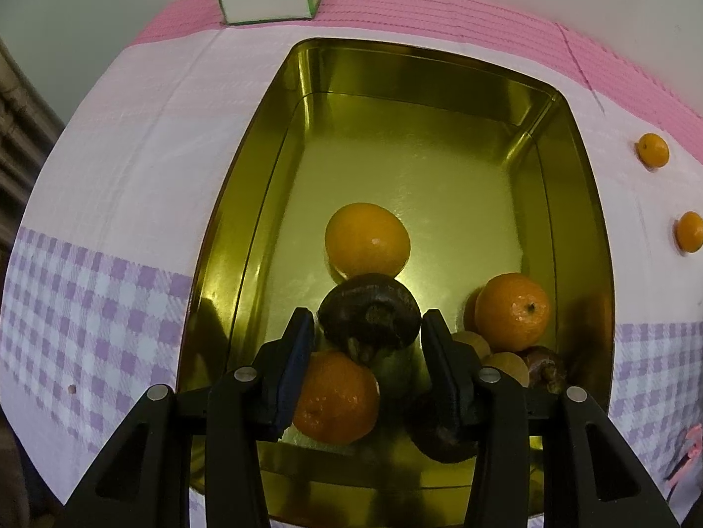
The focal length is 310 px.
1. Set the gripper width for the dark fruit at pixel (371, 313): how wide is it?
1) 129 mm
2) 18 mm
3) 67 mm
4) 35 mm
4
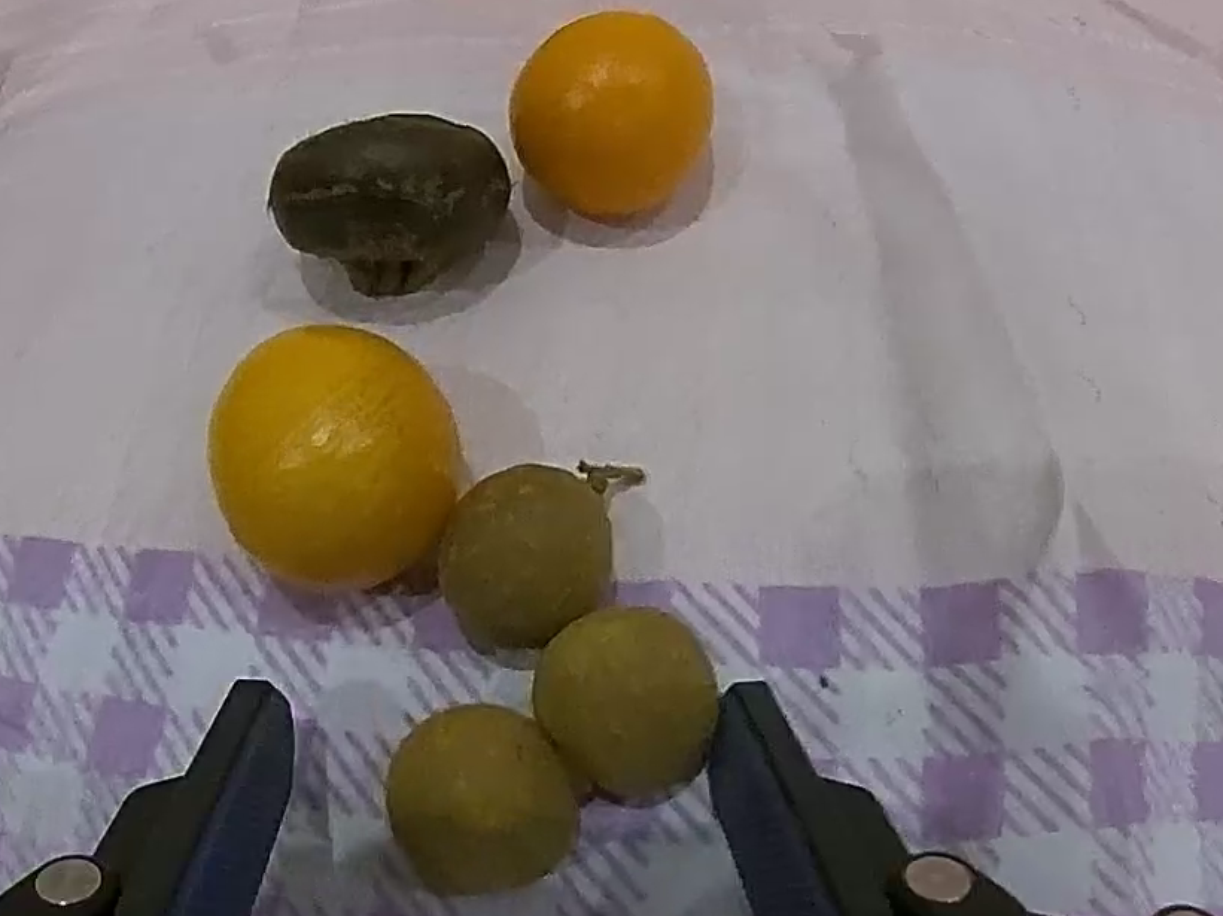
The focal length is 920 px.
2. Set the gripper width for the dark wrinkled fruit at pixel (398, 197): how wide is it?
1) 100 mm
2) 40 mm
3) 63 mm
2
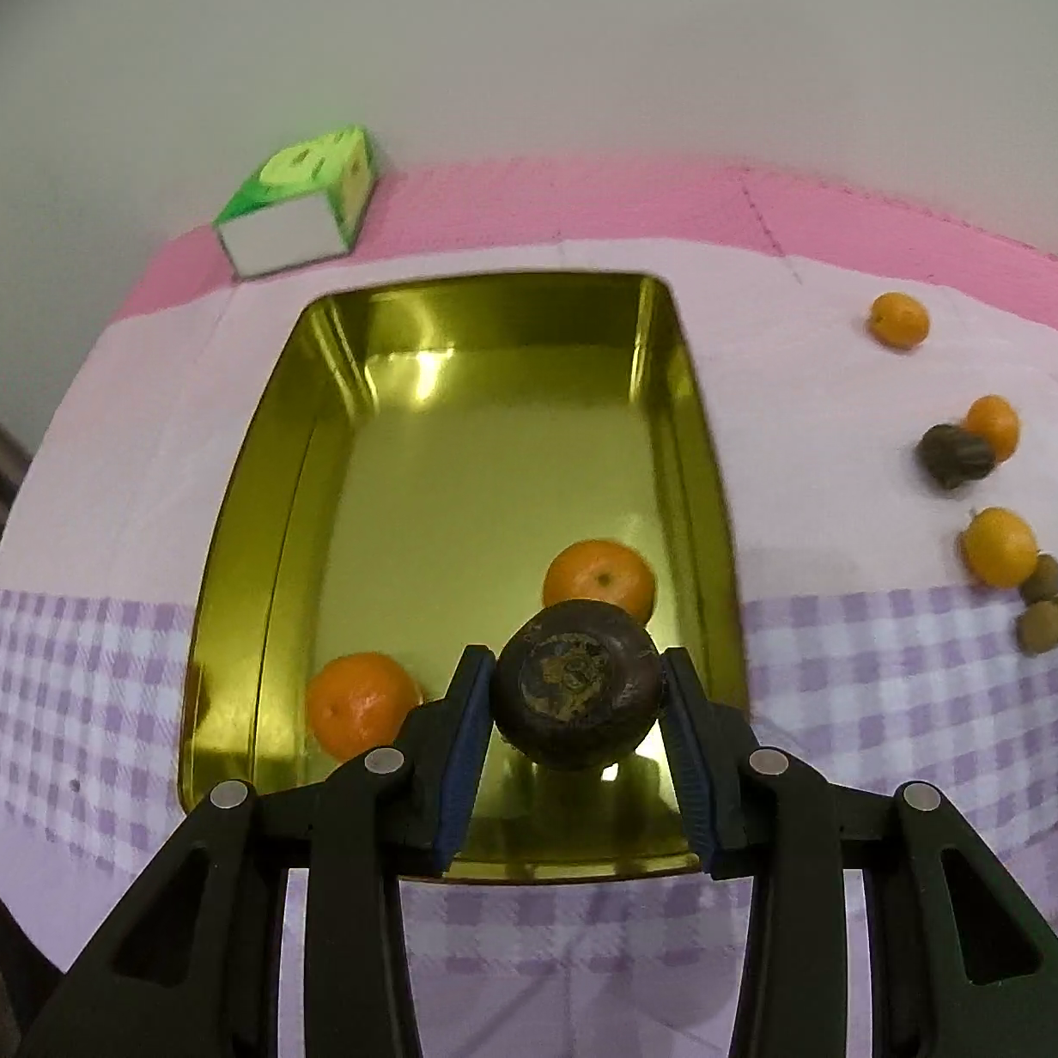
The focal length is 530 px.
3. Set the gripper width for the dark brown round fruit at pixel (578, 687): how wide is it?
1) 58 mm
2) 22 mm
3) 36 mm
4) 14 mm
3
